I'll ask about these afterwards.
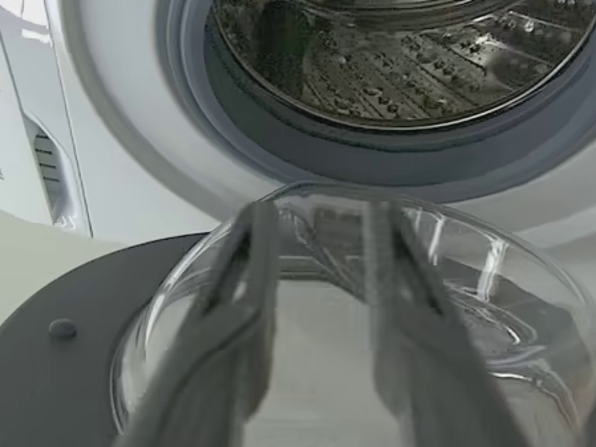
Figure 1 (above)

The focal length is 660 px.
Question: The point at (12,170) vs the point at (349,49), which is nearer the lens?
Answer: the point at (12,170)

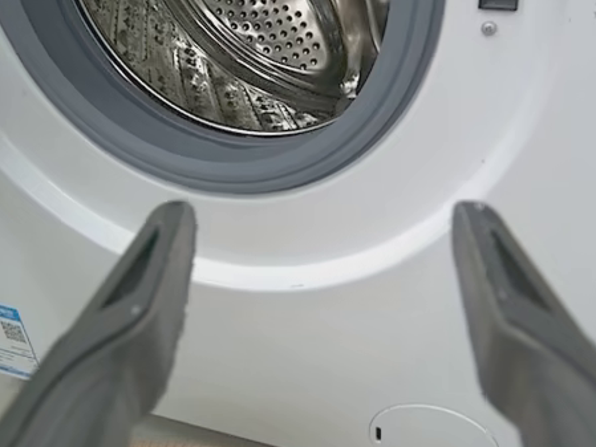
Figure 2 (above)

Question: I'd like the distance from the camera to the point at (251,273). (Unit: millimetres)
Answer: 547 millimeters

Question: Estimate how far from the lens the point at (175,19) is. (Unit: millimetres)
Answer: 817 millimeters

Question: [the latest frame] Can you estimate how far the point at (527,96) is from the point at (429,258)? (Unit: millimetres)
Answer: 133 millimeters

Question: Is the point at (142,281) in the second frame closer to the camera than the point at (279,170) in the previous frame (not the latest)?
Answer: yep

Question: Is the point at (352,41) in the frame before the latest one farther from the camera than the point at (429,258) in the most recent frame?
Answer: yep

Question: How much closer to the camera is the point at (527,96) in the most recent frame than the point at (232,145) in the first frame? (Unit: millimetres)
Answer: 172 millimeters

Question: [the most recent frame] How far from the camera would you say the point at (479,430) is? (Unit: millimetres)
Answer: 550 millimeters

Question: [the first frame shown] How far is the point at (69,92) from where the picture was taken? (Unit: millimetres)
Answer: 501 millimeters

